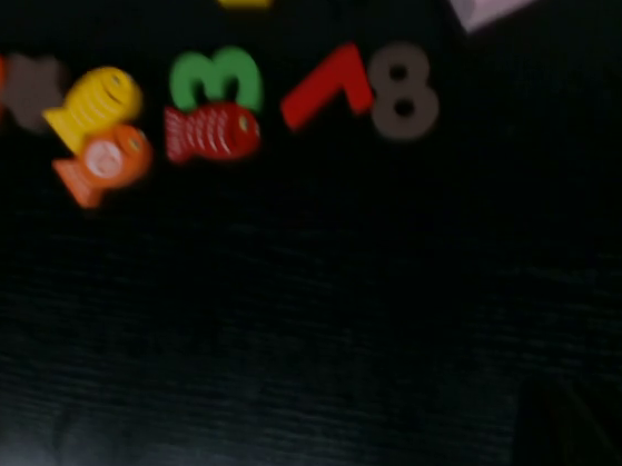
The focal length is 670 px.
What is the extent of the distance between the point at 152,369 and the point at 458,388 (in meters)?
0.13

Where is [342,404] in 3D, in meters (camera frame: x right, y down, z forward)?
(0.013, 0.070, 0.273)

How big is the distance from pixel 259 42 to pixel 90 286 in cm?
12.7

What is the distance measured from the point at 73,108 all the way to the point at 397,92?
137 millimetres

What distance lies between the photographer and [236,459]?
277 mm

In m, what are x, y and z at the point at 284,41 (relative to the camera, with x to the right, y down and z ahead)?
(-0.011, -0.081, 0.285)

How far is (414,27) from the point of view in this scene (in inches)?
10.97

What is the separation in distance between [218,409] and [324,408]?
0.04m

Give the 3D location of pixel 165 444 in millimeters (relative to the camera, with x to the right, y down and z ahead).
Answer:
(-61, 89, 281)

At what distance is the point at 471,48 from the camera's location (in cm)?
27.5

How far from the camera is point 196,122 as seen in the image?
0.28 meters

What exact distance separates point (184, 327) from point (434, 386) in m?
0.11

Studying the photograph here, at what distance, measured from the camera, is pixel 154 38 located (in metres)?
0.29

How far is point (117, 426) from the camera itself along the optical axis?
0.28 m

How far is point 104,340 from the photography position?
287 mm

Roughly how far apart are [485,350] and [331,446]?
73mm

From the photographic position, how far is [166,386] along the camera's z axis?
28.3 centimetres

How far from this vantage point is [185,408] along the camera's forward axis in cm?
28.1
